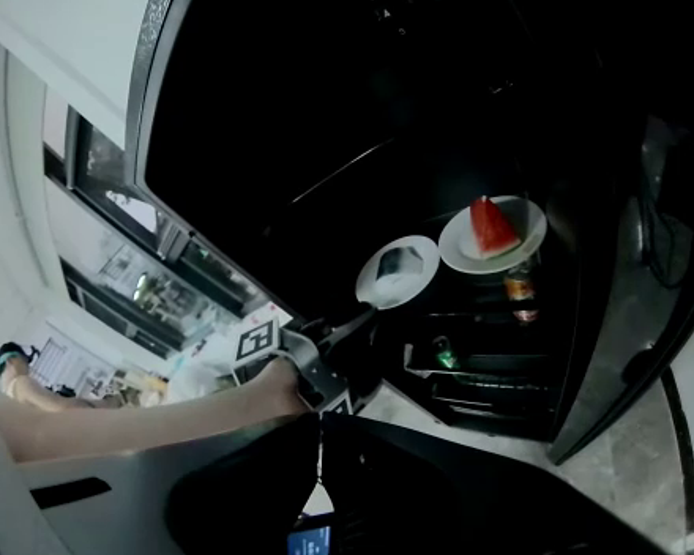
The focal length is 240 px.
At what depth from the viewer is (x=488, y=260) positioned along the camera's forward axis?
28.5 centimetres

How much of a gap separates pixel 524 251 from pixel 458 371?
451mm

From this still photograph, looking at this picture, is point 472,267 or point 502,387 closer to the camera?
point 472,267

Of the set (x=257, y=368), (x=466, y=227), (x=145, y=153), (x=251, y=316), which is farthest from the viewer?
(x=251, y=316)

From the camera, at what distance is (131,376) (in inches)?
93.50

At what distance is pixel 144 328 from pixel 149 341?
490mm

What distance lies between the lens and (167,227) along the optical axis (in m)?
1.09

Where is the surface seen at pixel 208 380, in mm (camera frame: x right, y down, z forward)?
(-1113, 831, 1620)

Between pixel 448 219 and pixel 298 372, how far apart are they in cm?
35.9

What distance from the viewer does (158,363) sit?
250.6 centimetres

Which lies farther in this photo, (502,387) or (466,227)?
(502,387)

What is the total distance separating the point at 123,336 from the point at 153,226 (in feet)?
7.53

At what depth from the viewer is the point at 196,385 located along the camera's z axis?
149.9cm

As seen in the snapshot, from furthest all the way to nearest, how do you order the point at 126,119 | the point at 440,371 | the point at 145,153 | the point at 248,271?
the point at 440,371, the point at 248,271, the point at 145,153, the point at 126,119

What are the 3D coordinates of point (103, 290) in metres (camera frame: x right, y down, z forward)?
(-2.480, 0.077, 1.718)

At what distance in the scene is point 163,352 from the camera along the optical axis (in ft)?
8.16

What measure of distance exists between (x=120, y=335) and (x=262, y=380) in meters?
3.50

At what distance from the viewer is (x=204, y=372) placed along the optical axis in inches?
65.88

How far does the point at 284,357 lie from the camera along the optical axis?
235 mm

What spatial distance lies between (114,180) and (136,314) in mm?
1677

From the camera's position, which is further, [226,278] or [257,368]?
[226,278]

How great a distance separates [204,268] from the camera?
4.573 feet

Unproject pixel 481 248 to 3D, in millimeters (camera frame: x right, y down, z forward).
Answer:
(171, -39, 286)
